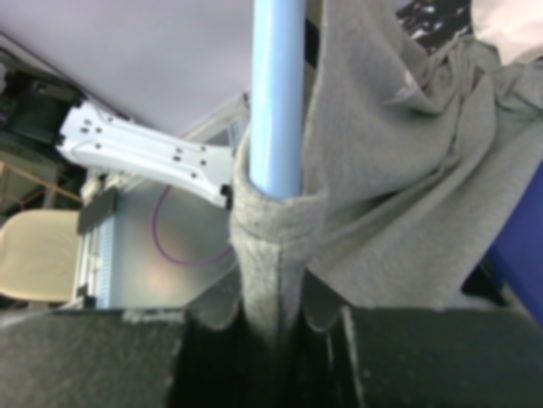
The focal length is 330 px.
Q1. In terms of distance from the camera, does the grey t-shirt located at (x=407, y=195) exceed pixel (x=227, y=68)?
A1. no

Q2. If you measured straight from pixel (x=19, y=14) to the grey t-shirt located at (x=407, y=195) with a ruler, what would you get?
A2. 24 in

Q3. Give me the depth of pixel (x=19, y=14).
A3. 19 in

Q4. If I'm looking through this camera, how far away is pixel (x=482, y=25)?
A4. 17 in

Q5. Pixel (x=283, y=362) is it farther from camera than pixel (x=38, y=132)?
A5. no

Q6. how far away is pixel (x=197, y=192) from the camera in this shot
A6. 15 in

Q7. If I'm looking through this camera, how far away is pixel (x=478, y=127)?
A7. 14 in

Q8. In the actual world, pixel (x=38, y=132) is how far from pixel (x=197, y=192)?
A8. 7 in

